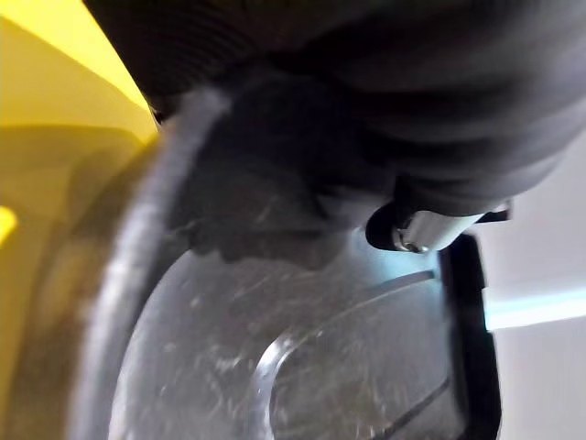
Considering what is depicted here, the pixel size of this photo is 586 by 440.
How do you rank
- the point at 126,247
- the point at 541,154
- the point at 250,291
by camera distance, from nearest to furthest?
the point at 541,154
the point at 126,247
the point at 250,291

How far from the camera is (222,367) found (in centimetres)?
8.1

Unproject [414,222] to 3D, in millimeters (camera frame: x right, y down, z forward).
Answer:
(33, -2, 78)

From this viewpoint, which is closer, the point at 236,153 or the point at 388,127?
the point at 388,127

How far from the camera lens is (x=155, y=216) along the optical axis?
0.075 m

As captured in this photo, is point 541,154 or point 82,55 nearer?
point 541,154

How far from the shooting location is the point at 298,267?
0.101 m

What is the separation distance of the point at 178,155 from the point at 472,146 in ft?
0.240

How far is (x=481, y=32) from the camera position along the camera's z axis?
0.032 meters

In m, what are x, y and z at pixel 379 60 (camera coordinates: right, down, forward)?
(0.012, -0.025, 0.040)

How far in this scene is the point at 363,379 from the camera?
11.4cm

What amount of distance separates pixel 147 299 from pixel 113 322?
0.010m

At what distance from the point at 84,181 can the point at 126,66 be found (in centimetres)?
2.9

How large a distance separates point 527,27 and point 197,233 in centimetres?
8.2

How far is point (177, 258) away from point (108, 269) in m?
0.018

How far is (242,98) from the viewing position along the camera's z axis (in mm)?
77

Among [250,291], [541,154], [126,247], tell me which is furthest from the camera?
[250,291]

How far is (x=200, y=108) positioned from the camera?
7.8 cm

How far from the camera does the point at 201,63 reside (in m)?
0.063

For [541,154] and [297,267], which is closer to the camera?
[541,154]

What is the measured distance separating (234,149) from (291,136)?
1.8 cm

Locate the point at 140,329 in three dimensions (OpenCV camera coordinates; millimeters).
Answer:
(-37, 24, 65)

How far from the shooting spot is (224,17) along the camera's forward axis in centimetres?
5.0
